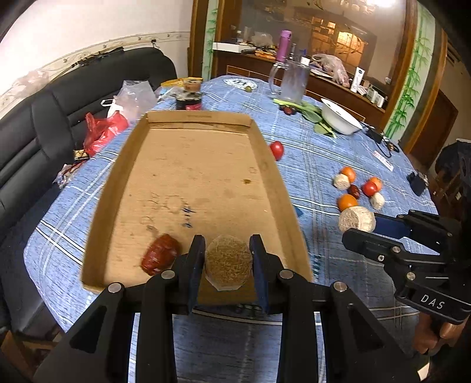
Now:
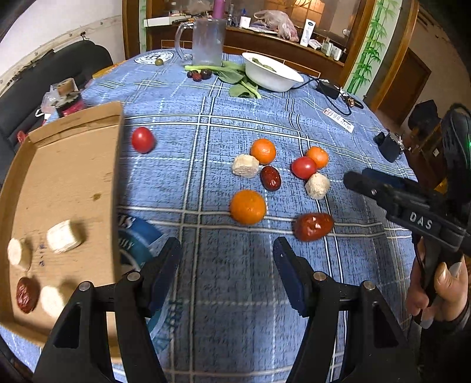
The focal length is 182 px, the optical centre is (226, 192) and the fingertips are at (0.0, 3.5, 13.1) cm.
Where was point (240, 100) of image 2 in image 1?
[326, 137]
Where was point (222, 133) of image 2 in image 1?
[320, 158]
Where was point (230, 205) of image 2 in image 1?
[338, 203]
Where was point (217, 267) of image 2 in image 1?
[336, 236]
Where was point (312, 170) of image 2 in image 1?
[374, 191]
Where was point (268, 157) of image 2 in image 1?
[352, 178]
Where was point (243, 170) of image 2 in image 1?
[341, 184]
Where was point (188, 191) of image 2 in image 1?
[312, 191]
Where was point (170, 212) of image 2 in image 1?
[305, 201]
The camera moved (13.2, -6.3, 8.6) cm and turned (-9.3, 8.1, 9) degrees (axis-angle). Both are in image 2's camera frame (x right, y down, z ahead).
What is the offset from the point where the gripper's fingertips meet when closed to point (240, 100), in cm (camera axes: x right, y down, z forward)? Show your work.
Match in image 1: (326, 137)
Lens distortion: too large to triangulate
Estimated depth ≈ 28.3 cm
Right of the camera ≈ 2.3 cm
Down from the camera ≈ -15.9 cm
Offset = (right, down, depth) - fingertips = (2.3, -15.9, 28.3) - (0.0, 3.5, 13.1) = (2.3, -19.4, 15.2) cm
Would the fingertips close on that exact spot? no
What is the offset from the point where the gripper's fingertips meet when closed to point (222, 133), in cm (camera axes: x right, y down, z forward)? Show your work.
Match in image 1: (320, 158)
Lens distortion: too large to triangulate
Estimated depth ≈ 25.0 cm
Right of the camera ≈ -0.7 cm
Down from the camera ≈ -8.5 cm
Offset = (right, down, depth) - fingertips = (-0.7, -8.5, 25.0) - (0.0, 3.5, 13.1) = (-0.7, -12.0, 11.9) cm
Would the fingertips close on that exact spot? no
